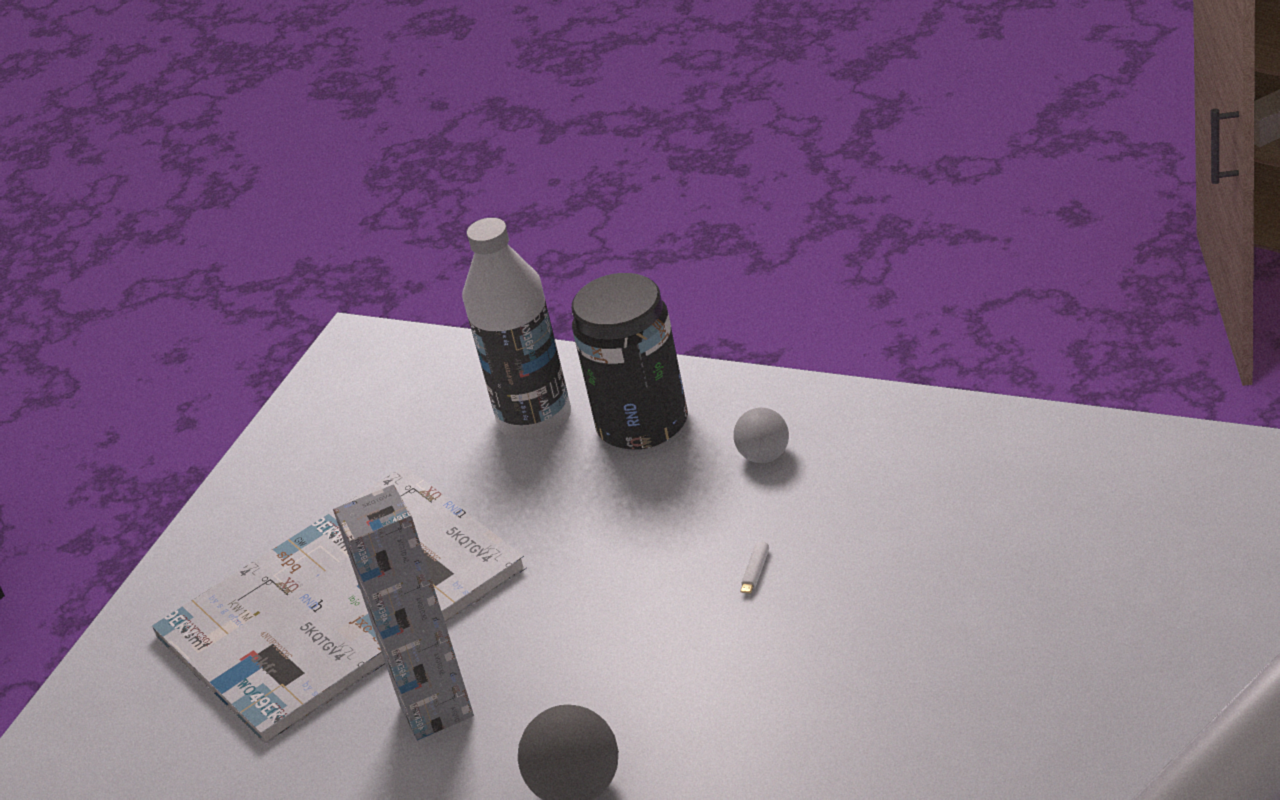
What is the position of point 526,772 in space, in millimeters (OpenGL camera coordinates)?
(-74, -242, -1436)

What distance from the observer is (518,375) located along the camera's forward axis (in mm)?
1732

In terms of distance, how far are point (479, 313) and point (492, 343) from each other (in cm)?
2.9

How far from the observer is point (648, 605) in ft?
5.251

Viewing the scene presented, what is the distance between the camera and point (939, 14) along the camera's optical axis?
4028 mm

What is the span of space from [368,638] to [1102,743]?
0.529m

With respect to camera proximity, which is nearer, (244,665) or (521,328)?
(244,665)

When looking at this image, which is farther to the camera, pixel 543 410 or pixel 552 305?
pixel 552 305

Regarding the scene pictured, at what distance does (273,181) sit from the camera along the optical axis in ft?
13.009

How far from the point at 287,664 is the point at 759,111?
7.954ft

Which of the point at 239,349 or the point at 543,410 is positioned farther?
the point at 239,349

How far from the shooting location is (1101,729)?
4.719 ft

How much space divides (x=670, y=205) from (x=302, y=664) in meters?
2.177

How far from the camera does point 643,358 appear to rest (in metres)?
1.680

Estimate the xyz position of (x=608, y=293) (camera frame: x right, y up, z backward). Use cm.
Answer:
(-2.4, 8.2, -169.3)

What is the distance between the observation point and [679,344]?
338.6 cm

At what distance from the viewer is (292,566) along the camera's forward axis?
168.1 centimetres
